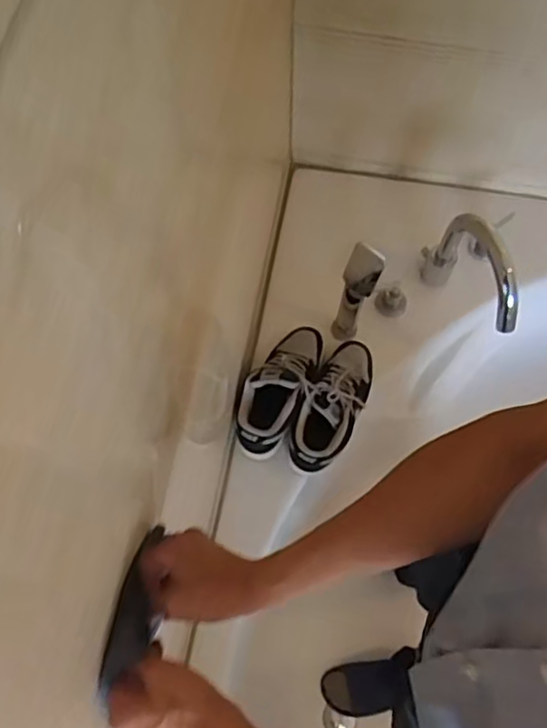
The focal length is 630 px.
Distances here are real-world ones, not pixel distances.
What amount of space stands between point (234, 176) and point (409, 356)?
53.5 cm

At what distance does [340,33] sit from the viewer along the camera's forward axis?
1.074 m

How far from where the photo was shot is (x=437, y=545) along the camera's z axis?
0.477m

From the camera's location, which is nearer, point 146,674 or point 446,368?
point 146,674

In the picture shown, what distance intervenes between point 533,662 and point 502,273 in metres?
0.811

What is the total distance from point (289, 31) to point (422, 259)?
1.560ft

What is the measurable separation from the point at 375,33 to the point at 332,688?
4.185ft

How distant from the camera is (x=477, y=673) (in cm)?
38.1

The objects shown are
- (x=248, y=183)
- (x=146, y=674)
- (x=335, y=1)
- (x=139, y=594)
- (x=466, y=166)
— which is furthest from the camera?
(x=248, y=183)

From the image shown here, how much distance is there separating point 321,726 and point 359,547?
1093 millimetres

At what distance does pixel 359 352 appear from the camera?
1.142 m

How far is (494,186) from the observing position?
1338 millimetres

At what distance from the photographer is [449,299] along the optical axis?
1.310 metres

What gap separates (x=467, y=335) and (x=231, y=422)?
54.1cm

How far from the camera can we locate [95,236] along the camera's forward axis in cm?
130.6

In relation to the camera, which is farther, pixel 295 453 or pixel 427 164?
pixel 427 164

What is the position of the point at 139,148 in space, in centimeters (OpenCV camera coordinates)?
(-25.4, -40.9, 121.7)

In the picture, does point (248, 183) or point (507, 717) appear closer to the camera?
point (507, 717)

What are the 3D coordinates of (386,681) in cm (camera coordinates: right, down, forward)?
(23.9, 67.2, 128.8)

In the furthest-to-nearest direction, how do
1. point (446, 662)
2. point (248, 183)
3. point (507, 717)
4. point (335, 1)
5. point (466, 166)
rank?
1. point (248, 183)
2. point (466, 166)
3. point (335, 1)
4. point (446, 662)
5. point (507, 717)

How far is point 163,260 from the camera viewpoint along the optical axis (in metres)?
1.409

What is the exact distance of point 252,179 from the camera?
1367mm

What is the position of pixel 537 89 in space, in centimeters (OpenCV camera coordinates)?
(43.1, -44.6, 103.9)
